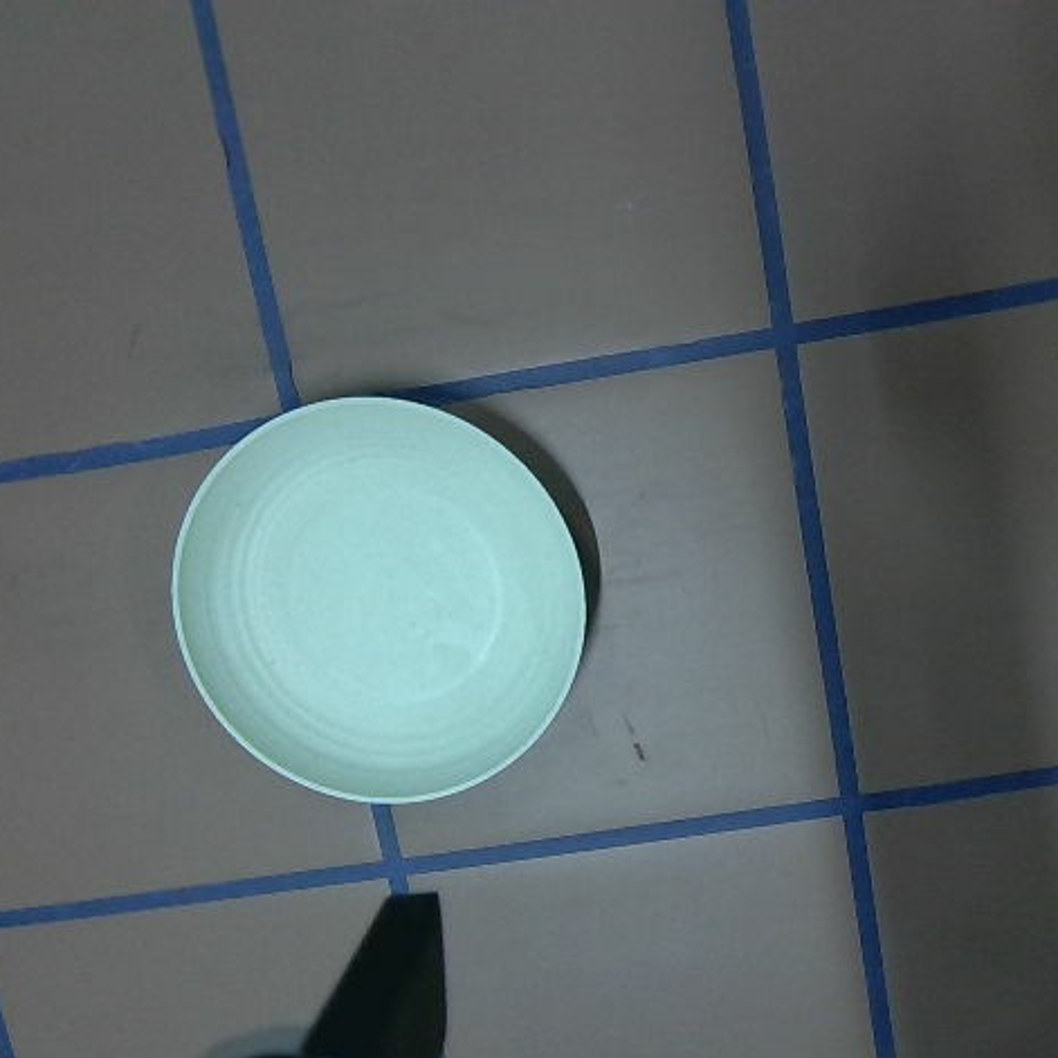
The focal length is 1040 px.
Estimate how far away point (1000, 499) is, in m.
0.507
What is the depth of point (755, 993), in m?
0.559
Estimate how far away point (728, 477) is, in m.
0.511
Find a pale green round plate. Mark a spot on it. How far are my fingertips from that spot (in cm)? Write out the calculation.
Where the fingertips would meet: at (754, 916), depth ≈ 16.0 cm
Pale green round plate: at (378, 594), depth ≈ 52.5 cm
Ahead = object depth − fingertip depth = 52.5 − 16.0 = 36.5 cm
Right of the fingertips ≈ -16.1 cm
Down from the fingertips ≈ -3.2 cm
Total distance = √(ahead² + right² + down²) = √(36.5² + (-16.1)² + (-3.2)²) = 40.0 cm
